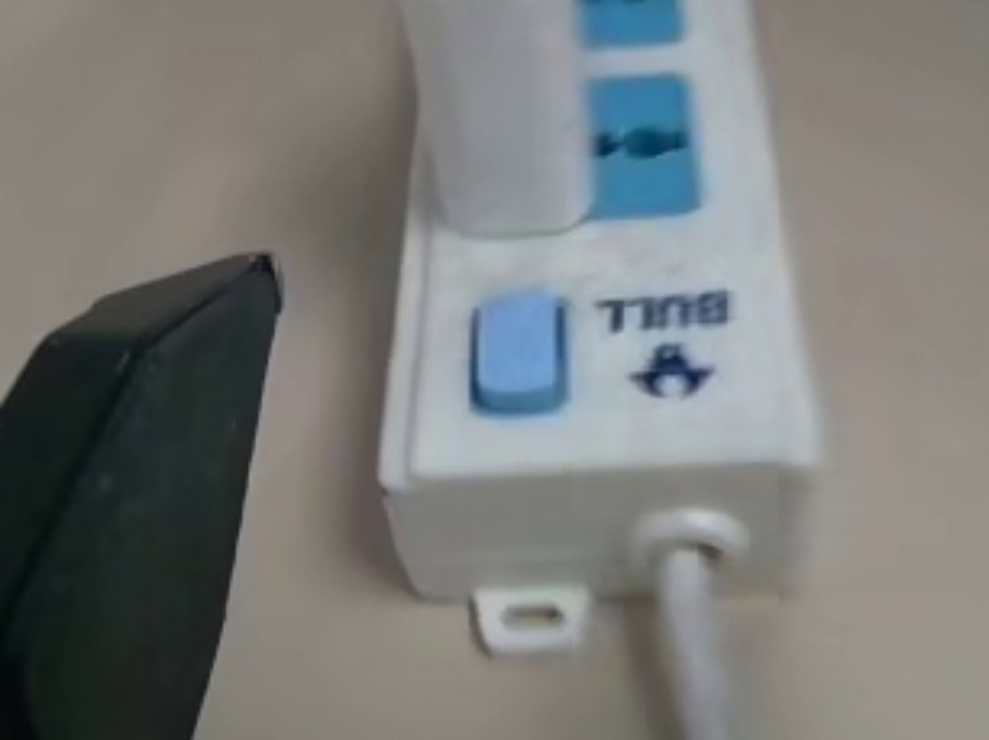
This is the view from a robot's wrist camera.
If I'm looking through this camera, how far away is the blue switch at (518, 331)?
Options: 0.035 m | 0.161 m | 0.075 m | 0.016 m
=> 0.161 m
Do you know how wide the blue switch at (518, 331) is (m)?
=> 0.011 m
